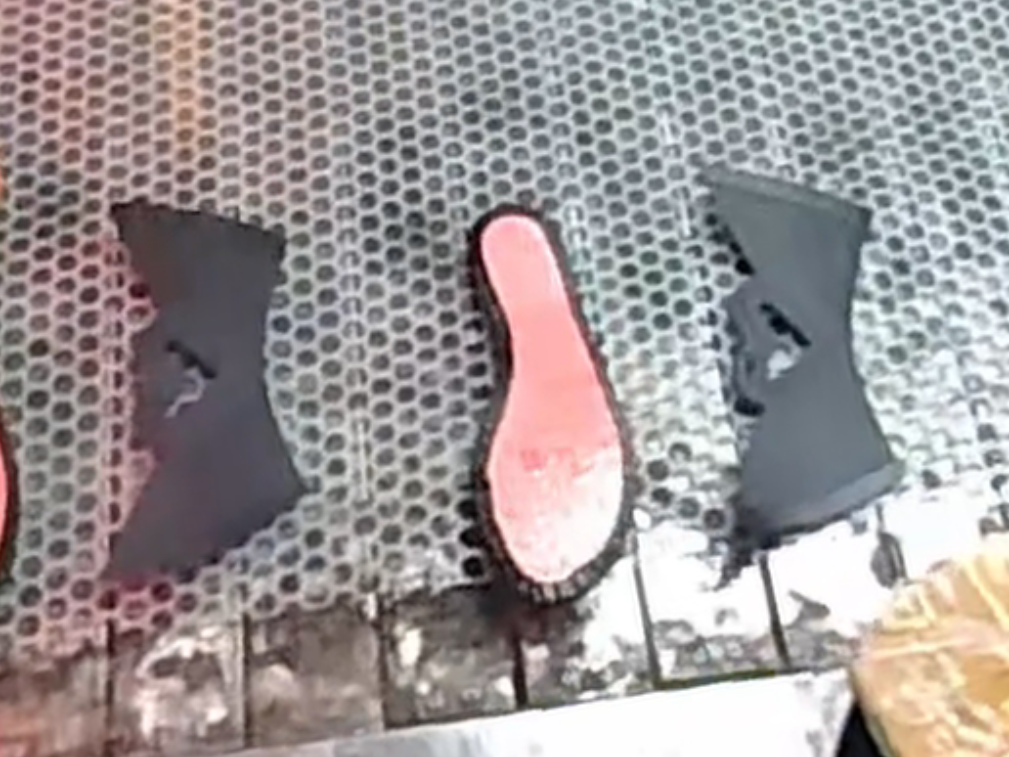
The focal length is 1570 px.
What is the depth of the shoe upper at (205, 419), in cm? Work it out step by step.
Endpoints: (192, 209), (187, 579)
Physical size ~ 19.8 cm
Size in pixels = sqrt((192 - 187)**2 + (579 - 209)**2) = 370 px
Distance from the camera = focal length * physical size / size in pixels = 1570 * 19.8 / 370 = 84.0 cm
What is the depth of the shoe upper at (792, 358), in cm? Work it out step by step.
Endpoints: (743, 171), (770, 547)
Physical size ~ 20.6 cm
Size in pixels = sqrt((770 - 743)**2 + (547 - 171)**2) = 377 px
Distance from the camera = focal length * physical size / size in pixels = 1570 * 20.6 / 377 = 85.8 cm
